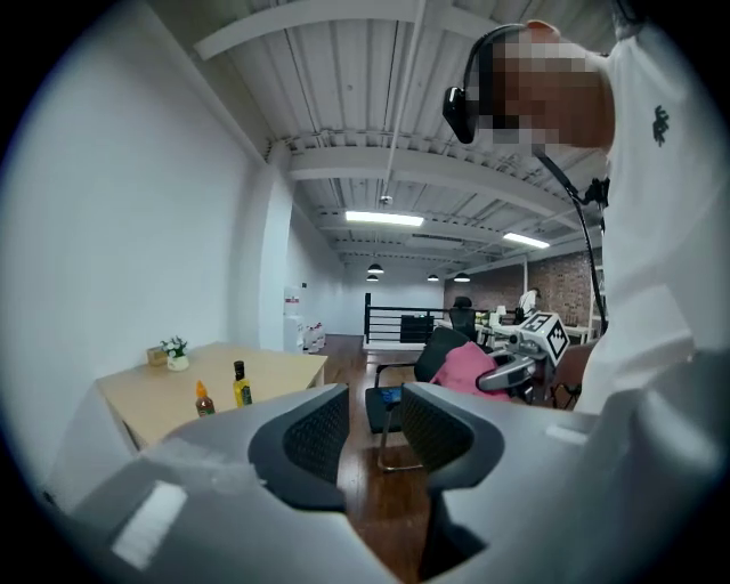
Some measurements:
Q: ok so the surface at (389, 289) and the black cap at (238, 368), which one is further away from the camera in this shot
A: The surface at (389, 289).
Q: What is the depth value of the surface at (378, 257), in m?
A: 4.930 meters.
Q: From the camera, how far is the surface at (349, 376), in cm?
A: 246.6 centimeters.
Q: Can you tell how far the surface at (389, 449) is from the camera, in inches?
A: 42.3 inches.
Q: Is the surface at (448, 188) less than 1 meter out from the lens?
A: No.
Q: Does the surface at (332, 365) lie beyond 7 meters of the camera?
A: No.
